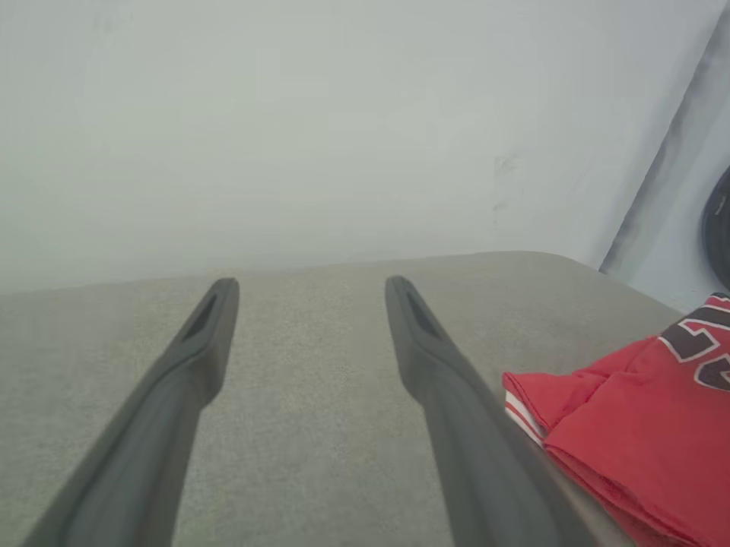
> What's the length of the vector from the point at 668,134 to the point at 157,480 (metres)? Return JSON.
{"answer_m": 1.322}
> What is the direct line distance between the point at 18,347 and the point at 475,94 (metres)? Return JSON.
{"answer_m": 0.740}
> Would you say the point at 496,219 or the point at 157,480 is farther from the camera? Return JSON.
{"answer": "point at 496,219"}
